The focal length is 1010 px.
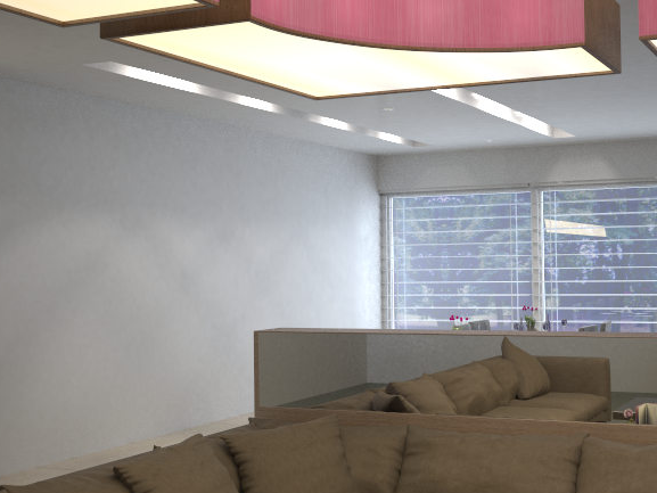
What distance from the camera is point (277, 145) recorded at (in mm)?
9457

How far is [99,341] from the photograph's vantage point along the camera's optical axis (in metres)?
7.32

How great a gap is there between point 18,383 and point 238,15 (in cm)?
472

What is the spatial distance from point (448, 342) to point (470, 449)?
50 cm

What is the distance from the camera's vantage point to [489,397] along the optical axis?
387 centimetres

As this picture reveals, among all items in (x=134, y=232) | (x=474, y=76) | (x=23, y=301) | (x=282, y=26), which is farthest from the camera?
(x=134, y=232)

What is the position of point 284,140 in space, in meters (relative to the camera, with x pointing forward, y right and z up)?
(9.56, -0.41, 1.00)

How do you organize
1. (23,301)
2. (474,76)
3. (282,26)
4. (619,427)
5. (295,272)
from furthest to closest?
(295,272)
(23,301)
(619,427)
(474,76)
(282,26)

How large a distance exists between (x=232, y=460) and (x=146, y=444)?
13.1 feet

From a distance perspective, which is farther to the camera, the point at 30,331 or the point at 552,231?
the point at 552,231

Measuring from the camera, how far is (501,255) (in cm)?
1067

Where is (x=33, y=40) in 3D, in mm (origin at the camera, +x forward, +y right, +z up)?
(5505, -1554, 1094)

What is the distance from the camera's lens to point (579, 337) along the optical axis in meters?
3.70

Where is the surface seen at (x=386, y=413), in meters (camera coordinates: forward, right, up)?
(4.08, 0.24, -0.68)

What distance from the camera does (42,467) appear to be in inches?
267

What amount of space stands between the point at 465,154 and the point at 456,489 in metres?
7.56

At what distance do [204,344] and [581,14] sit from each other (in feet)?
19.9

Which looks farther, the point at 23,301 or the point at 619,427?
the point at 23,301

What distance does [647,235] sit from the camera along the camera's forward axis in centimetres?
1000

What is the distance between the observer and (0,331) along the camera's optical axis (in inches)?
258

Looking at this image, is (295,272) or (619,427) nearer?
(619,427)

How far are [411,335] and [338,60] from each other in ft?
4.51

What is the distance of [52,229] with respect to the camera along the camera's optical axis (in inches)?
274
